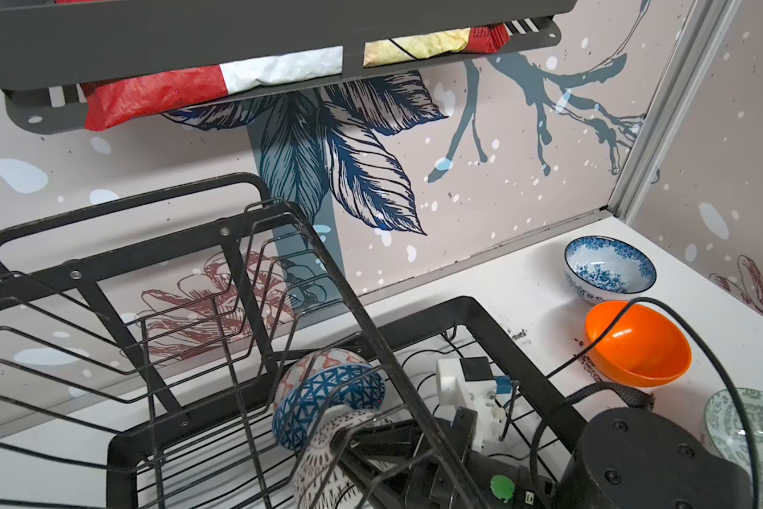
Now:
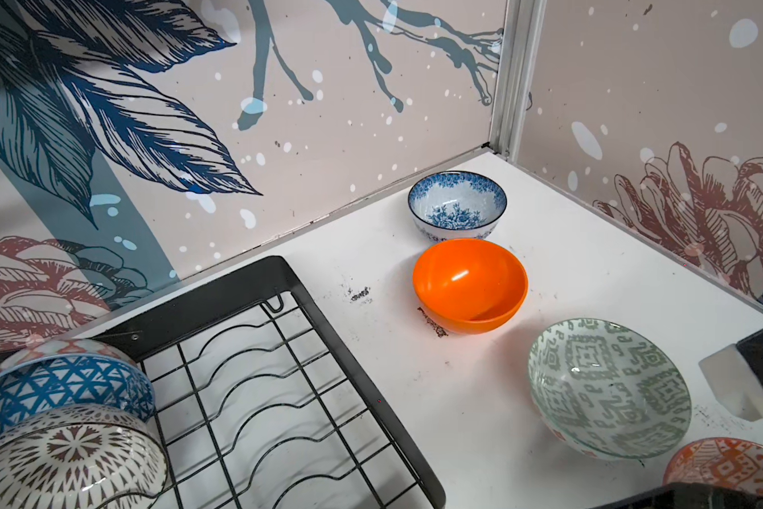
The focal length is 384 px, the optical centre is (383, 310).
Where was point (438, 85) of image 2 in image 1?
[582, 156]
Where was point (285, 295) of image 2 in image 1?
[461, 328]
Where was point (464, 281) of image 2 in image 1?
[627, 339]
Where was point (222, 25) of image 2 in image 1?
[443, 103]
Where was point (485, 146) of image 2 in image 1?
[604, 209]
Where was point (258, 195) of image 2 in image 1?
[423, 235]
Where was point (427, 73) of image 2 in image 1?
[576, 146]
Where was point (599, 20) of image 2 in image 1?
[747, 123]
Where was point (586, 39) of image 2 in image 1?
[730, 136]
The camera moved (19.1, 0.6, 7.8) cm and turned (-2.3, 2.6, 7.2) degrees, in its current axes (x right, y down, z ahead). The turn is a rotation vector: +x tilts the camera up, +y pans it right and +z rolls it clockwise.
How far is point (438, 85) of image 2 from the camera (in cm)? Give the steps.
Same point in image 1: (582, 156)
Lens distortion: small, but non-square pixels can throw off triangulation
Depth by eye ≈ 57.8 cm
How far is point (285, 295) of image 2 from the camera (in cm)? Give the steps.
Same point in image 1: (461, 328)
Lens distortion: small
With the camera's turn undone = (461, 328) rotated by (2.3, -2.6, -7.2) degrees = (444, 304)
Parallax in x = 444 - 285 = 159 px
Pixels from centre = 444 - 383 = 61 px
Depth = (focal length × move right - pixels from centre × move ahead) / parallax = (384 × 19.1 - 61 × 7.8) / 159 = (7334.4 - 475.8) / 159 = 6858.6 / 159 = 43.1 cm
